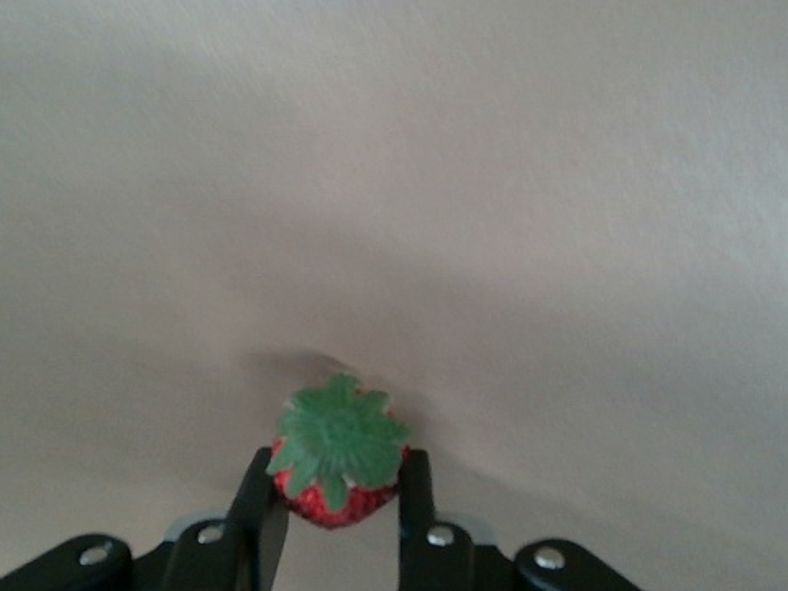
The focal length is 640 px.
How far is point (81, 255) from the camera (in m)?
0.161
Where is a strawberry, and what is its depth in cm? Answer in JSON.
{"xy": [340, 447], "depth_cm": 13.3}
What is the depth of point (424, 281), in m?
0.158
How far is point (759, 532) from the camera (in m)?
0.166
